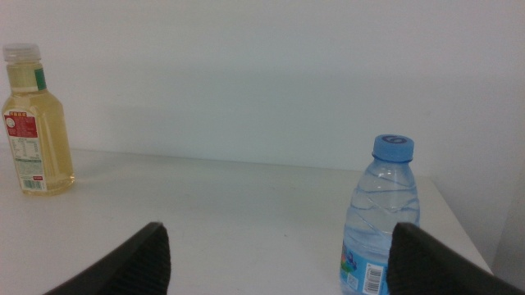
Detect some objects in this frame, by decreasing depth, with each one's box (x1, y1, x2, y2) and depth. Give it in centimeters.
yellow liquid bottle: [2, 43, 75, 196], 49.0 cm
clear plastic water bottle: [340, 134, 420, 295], 31.2 cm

